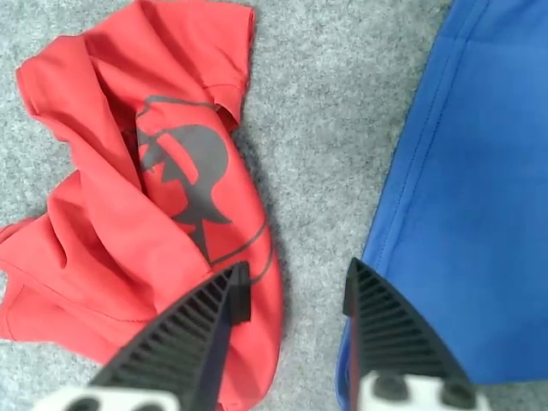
is the red shirt seen at x=128, y=214 more distant from the lens than the point at x=325, y=327

No

the point at x=450, y=261 further from lens than the point at x=70, y=262

Yes

Depth reading at the point at x=531, y=265 in inches?

9.0

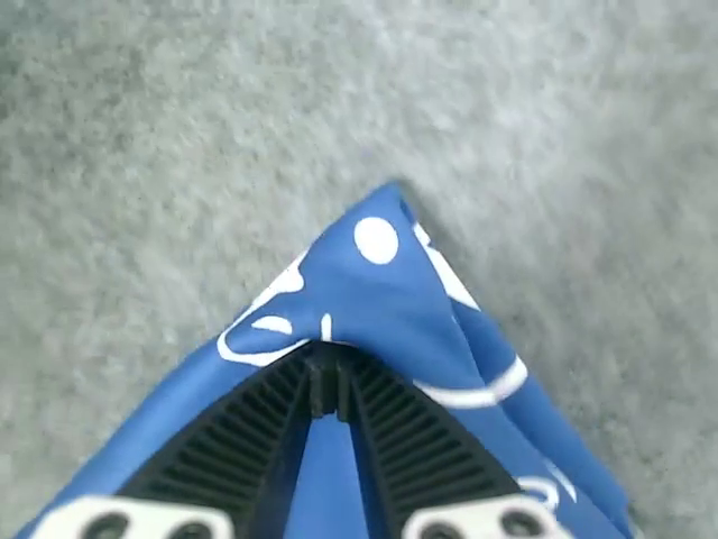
Depth reading at the point at x=429, y=121 in inches?

5.2

